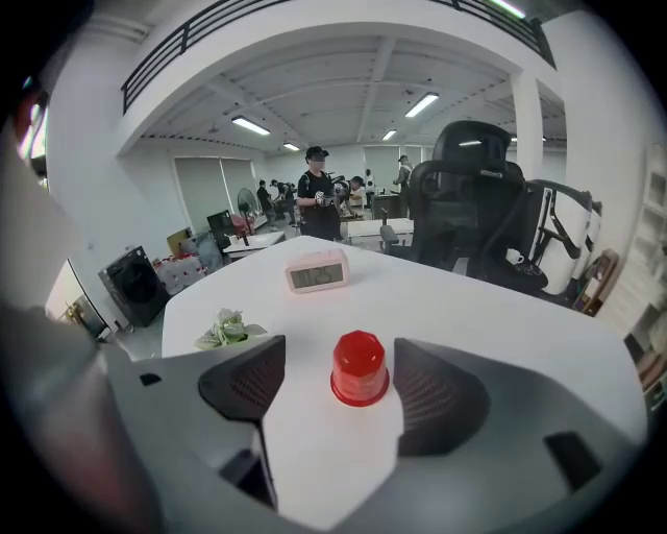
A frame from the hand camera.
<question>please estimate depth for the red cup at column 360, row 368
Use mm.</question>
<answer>It's 122mm away.</answer>
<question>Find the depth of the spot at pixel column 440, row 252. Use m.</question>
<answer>0.639m or so.</answer>
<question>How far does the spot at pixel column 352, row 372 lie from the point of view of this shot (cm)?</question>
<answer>Estimated at 12.3cm.</answer>
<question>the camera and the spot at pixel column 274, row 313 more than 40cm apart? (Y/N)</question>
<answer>N</answer>
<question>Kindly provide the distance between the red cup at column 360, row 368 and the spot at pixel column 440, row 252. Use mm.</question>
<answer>roughly 692mm</answer>
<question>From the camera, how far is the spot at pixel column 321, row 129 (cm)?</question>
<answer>356.3cm or so.</answer>
